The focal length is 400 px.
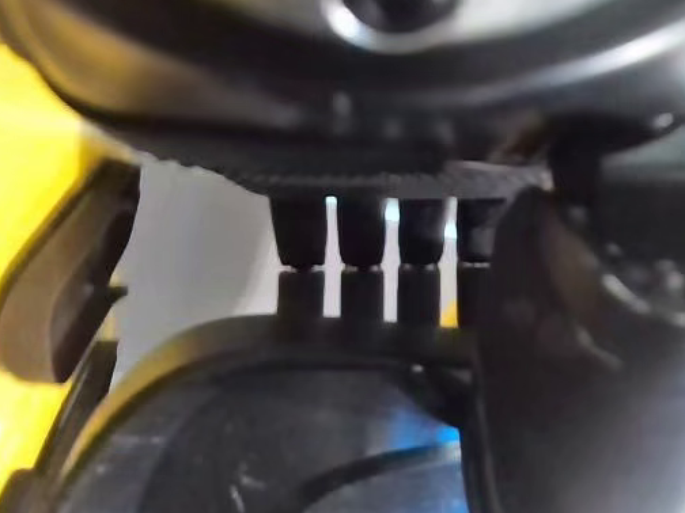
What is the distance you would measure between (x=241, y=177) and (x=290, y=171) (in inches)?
0.56

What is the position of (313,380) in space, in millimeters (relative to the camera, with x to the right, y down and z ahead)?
(-5, 23, 73)

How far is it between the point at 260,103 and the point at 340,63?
0.035 ft

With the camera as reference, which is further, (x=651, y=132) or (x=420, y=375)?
(x=420, y=375)

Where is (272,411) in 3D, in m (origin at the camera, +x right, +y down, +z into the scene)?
(-0.013, 0.028, 0.075)

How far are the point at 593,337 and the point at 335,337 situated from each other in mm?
45

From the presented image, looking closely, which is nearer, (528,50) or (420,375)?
(528,50)

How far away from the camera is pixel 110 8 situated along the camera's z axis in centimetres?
4.6

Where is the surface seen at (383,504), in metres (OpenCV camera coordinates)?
(0.008, 0.048, 0.077)

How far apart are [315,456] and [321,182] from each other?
0.166ft

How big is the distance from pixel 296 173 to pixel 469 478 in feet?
0.185

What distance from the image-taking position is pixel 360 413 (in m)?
0.074

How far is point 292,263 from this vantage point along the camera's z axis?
12.4 cm

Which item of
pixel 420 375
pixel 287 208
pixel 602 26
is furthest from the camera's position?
pixel 287 208

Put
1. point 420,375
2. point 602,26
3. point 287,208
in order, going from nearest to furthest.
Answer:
point 602,26 < point 420,375 < point 287,208

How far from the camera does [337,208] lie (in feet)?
0.404

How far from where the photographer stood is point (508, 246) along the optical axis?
54 mm

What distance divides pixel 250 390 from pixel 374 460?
0.027 m

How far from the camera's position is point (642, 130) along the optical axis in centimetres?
4.6

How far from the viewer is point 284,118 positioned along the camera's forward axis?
51 millimetres

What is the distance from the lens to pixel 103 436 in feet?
0.243

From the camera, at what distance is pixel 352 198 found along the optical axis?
0.310 ft

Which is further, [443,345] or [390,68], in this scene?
[443,345]
